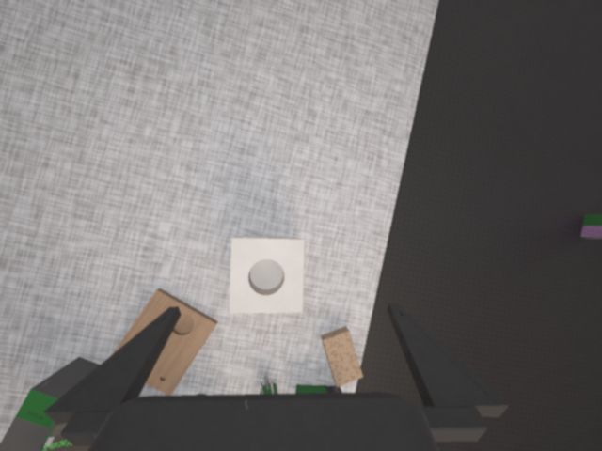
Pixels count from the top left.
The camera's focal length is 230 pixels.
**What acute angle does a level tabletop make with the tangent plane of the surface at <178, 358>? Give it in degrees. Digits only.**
0

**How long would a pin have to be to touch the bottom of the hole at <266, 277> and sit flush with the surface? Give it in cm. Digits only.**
2.5

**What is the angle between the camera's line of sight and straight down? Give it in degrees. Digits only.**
8

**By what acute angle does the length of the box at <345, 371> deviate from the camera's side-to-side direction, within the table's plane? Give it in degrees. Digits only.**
73

